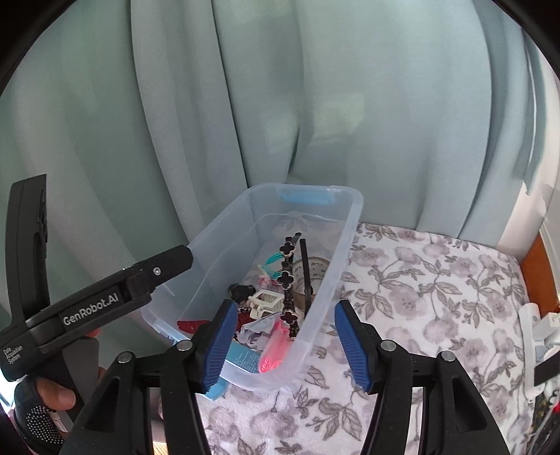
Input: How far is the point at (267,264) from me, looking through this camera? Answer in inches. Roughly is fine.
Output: Roughly 17 inches.
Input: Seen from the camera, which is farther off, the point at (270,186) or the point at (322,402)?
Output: The more distant is the point at (270,186).
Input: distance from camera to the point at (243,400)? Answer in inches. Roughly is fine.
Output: Around 10 inches.
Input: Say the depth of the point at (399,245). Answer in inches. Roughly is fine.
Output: Its depth is about 17 inches.
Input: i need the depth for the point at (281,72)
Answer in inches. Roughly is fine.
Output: That's 12 inches.
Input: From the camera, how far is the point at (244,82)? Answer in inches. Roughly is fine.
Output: The camera is 12 inches from the point at (244,82).
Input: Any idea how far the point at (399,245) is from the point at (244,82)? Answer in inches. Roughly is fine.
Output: I'd say 18 inches.
